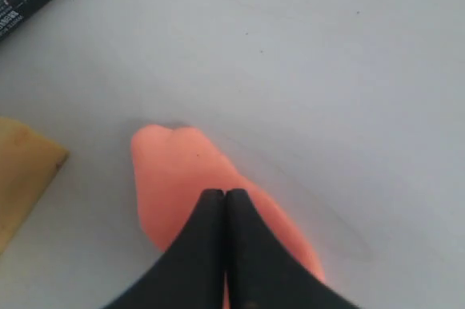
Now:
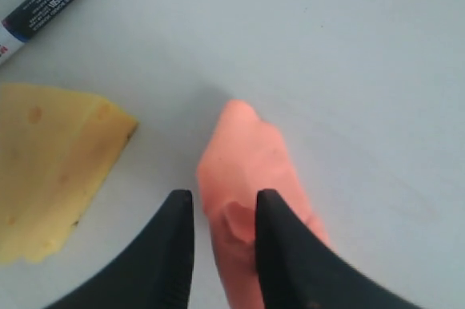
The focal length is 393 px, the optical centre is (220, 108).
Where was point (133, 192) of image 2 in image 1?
[57, 226]
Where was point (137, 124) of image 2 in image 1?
[67, 153]
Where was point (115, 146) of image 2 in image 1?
[40, 176]
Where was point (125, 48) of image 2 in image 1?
[65, 73]
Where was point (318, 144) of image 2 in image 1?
[254, 173]
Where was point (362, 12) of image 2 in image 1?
[303, 35]
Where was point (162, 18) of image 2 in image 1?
[105, 43]
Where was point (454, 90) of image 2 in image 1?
[395, 114]
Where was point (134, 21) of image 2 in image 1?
[77, 47]
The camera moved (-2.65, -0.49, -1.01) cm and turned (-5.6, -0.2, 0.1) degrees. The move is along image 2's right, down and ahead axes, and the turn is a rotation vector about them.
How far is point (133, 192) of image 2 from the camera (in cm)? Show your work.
Match in image 1: (57, 226)
Lens distortion: small
Without the rotation = (57, 226) rotated by (5.6, 0.2, -0.1) degrees = (63, 185)
Disparity in x = 63 - 133 = -70 px
Pixels from centre = 63 - 220 = -157 px
Depth = (focal length * move right - pixels from centre * move ahead) / disparity = (393 * (-2.65) - (-157) * (-1.01)) / (-70) = (-1041.45 - 158.57) / (-70) = -1200.02 / (-70) = 17.1 cm
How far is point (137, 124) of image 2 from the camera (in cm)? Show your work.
Match in image 1: (67, 153)
Lens distortion: small
Without the rotation = (67, 153) rotated by (5.6, 0.2, -0.1) degrees = (70, 115)
Disparity in x = 70 - 137 = -67 px
Pixels from centre = 70 - 220 = -150 px
Depth = (focal length * move right - pixels from centre * move ahead) / disparity = (393 * (-2.65) - (-150) * (-1.01)) / (-67) = (-1041.45 - 151.5) / (-67) = -1192.95 / (-67) = 17.8 cm
